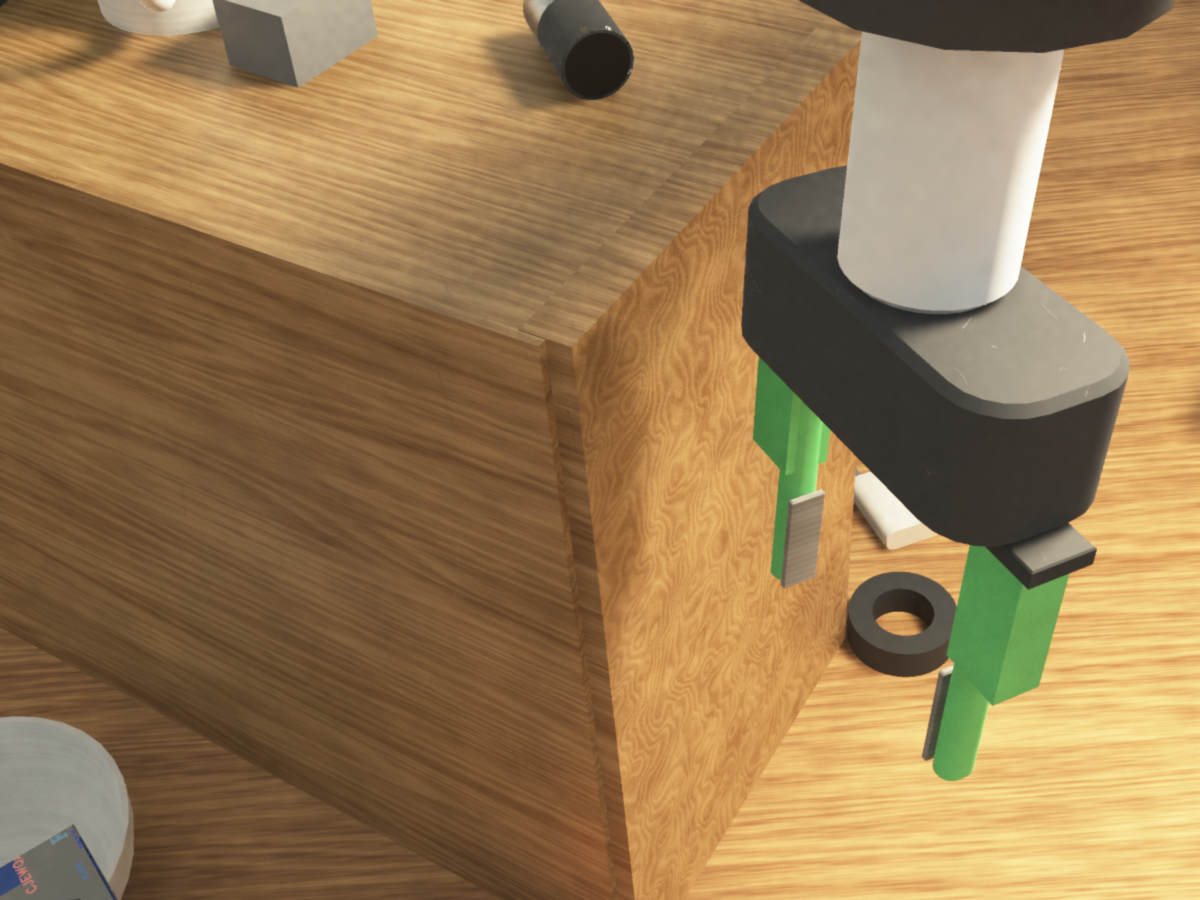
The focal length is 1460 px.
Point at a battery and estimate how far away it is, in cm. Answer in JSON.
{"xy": [581, 45], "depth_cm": 48.7}
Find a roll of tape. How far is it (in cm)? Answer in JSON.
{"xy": [896, 647], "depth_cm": 74.5}
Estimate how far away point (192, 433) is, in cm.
55.2
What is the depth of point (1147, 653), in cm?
75.4
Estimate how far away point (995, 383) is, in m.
0.322
